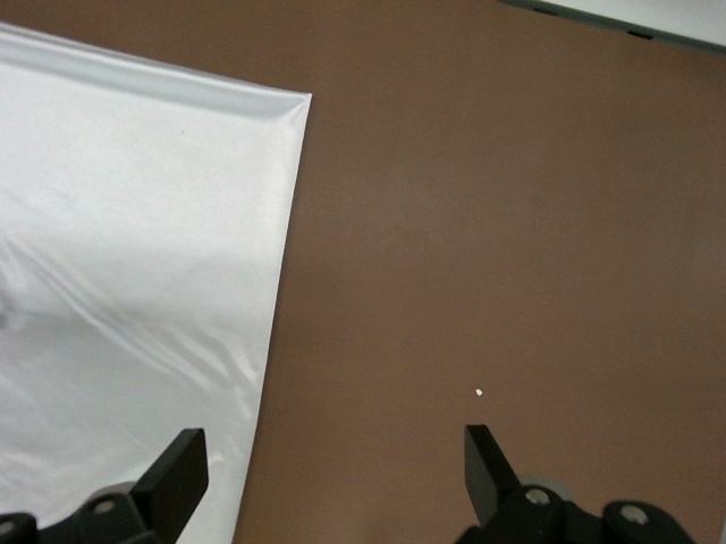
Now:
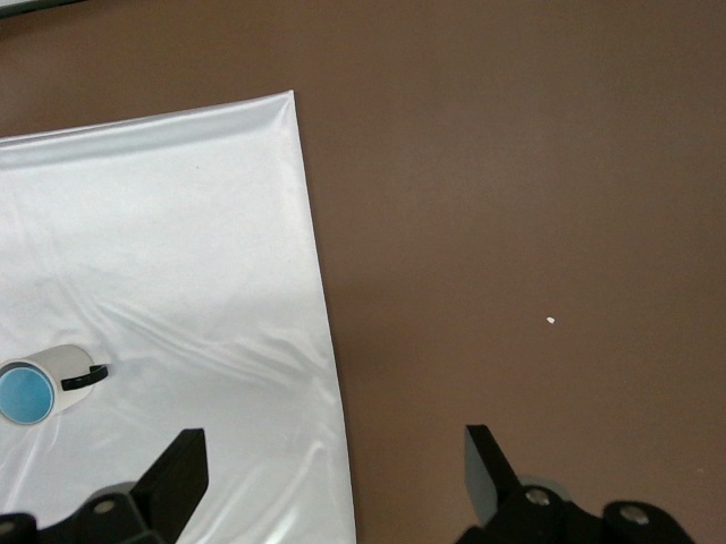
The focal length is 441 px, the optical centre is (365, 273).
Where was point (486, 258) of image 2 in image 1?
[440, 319]
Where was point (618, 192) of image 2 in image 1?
[569, 295]
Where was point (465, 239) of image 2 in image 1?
[428, 295]
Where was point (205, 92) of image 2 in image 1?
[219, 59]
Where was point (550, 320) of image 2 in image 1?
[478, 392]
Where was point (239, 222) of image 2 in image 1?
[210, 205]
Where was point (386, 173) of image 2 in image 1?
[375, 208]
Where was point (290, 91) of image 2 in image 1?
[309, 94]
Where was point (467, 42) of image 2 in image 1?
[488, 116]
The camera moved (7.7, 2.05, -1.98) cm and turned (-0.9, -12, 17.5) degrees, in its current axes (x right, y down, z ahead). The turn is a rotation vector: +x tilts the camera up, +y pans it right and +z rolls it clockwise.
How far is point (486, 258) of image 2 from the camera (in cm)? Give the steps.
Match in image 1: (440, 319)
Lens distortion: small
Without the rotation = (440, 319) rotated by (0.9, 12, -17.5) degrees = (549, 274)
Shift in x = 549 - 486 = 63 px
Pixels from centre = 549 - 365 = 184 px
Depth = (focal length * move right - pixels from centre * move ahead) / shift = (441 * 7.7 - 184 * (-1.98)) / 63 = (3395.7 - (-364.32)) / 63 = 3760.02 / 63 = 59.7 cm
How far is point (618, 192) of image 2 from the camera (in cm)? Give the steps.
Match in image 1: (569, 295)
Lens distortion: small
Without the rotation = (569, 295) rotated by (0.9, 12, -17.5) degrees = (689, 205)
Shift in x = 689 - 618 = 71 px
Pixels from centre = 689 - 365 = 324 px
Depth = (focal length * move right - pixels from centre * move ahead) / shift = (441 * 7.7 - 324 * (-1.98)) / 71 = (3395.7 - (-641.52)) / 71 = 4037.22 / 71 = 56.9 cm
